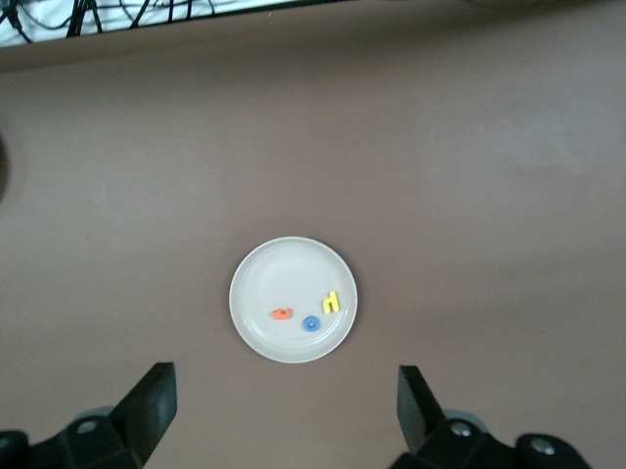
more remote of the surface at (409, 435) and the surface at (63, 454): the surface at (409, 435)
depth at the surface at (150, 240): 60.7 centimeters
measured depth of the surface at (29, 77): 59.5 centimeters
the surface at (570, 290) observed depth: 59.9 centimeters
the surface at (237, 90) range from camera: 59.1 centimeters
